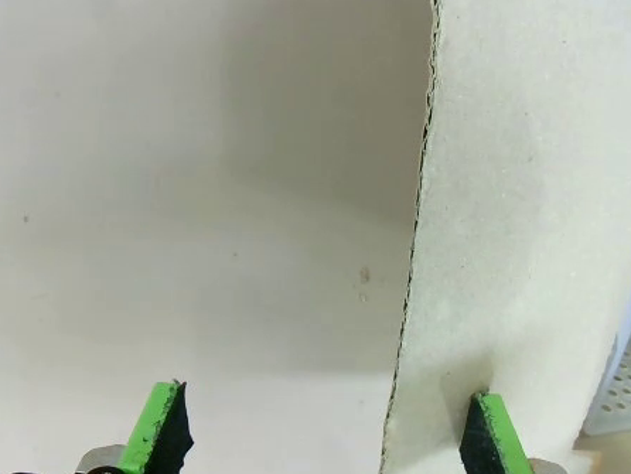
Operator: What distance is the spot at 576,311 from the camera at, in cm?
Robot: 14.4cm.
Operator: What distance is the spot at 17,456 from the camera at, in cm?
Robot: 32.0cm.
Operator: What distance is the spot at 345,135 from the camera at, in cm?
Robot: 25.5cm.
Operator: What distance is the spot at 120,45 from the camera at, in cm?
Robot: 22.8cm.
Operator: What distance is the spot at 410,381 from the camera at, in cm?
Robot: 12.4cm.
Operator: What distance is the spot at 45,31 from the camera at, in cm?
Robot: 22.0cm.
